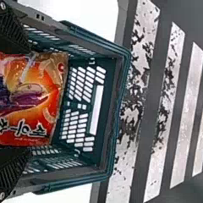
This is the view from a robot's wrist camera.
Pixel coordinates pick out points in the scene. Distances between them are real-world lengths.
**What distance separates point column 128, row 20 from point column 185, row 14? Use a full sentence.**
The 3D distance between point column 128, row 20 and point column 185, row 14 comes to 4.2ft.

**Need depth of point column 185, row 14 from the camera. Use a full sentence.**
From the viewpoint of this photo, point column 185, row 14 is 8.1ft away.

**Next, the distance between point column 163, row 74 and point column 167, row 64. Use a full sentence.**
The real-world distance between point column 163, row 74 and point column 167, row 64 is approximately 0.5ft.

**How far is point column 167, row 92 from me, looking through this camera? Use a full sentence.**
From the viewpoint of this photo, point column 167, row 92 is 7.8ft away.

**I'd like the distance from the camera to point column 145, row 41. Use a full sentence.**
The z-distance from the camera to point column 145, row 41 is 6.2ft.

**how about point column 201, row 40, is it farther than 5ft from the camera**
yep

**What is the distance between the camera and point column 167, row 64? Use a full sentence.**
Point column 167, row 64 has a depth from the camera of 7.5ft.

